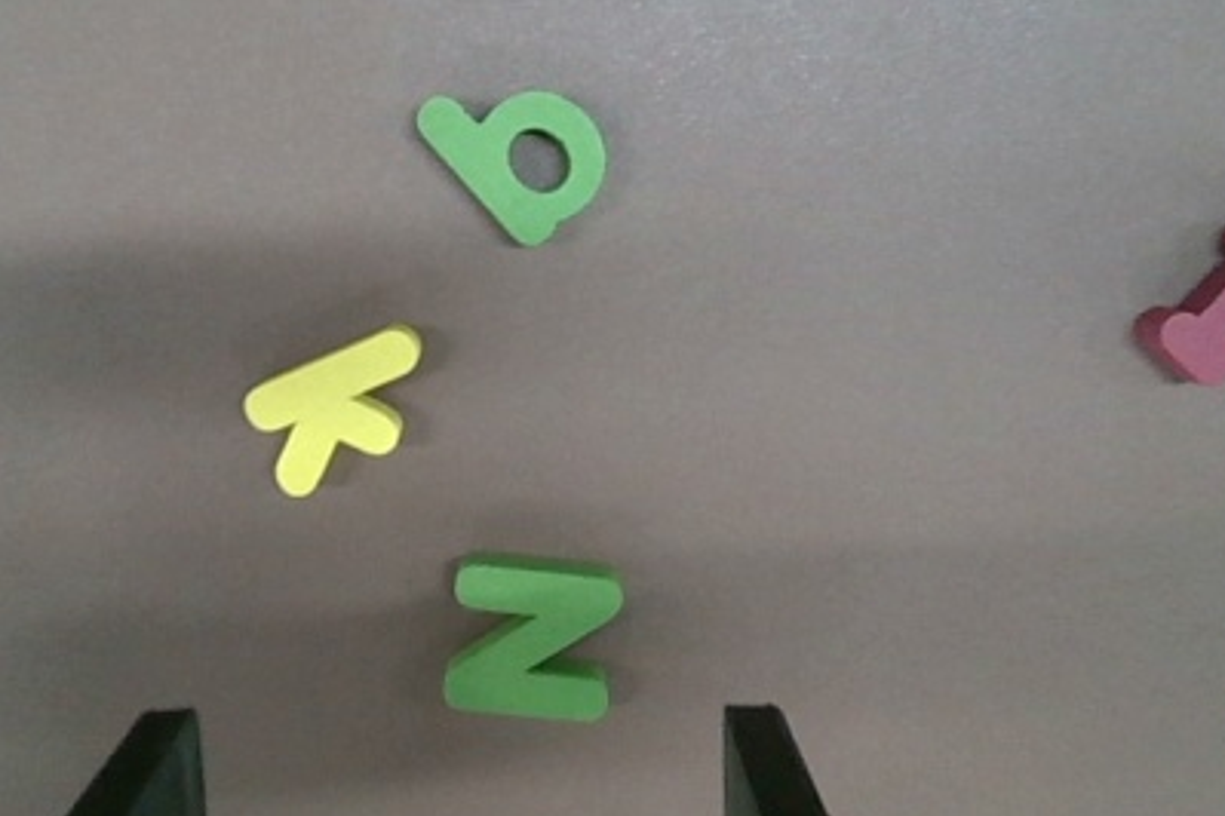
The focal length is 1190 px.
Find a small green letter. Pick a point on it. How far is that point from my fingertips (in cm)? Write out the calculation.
Where the fingertips would meet: pixel (462, 750), depth ≈ 16.4 cm
Small green letter: pixel (477, 145), depth ≈ 21.0 cm
Ahead = object depth - fingertip depth = 21.0 - 16.4 = 4.6 cm
Right of the fingertips ≈ 0.0 cm
Down from the fingertips ≈ -9.0 cm
Straight-line distance = sqrt(ahead^2 + right^2 + down^2) = sqrt(4.6^2 + 0.0^2 + (-9.0)^2) = 10.1 cm
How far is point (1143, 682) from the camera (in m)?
0.235
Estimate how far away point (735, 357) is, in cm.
22.3
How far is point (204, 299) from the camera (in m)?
0.219
